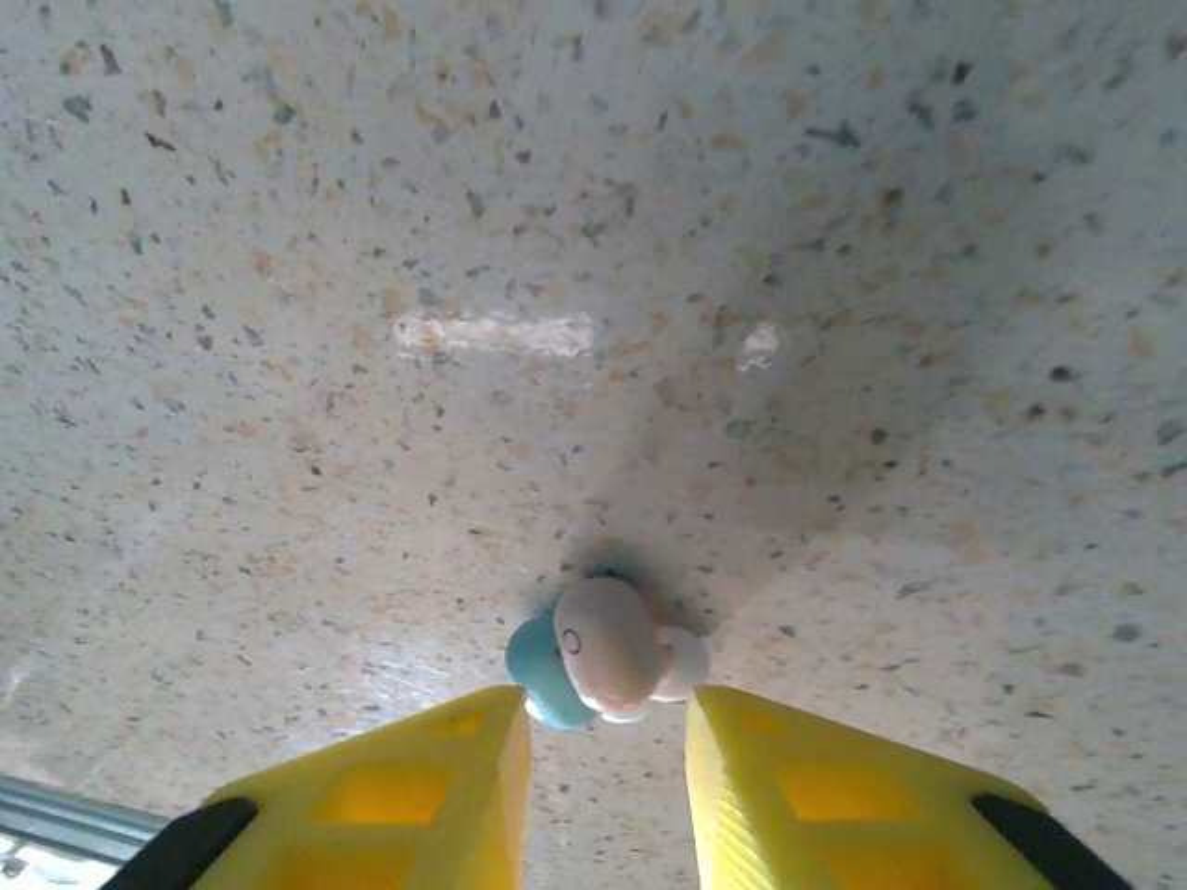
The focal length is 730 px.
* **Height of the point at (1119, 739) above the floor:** 0 cm
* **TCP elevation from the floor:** 3 cm
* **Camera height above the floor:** 8 cm
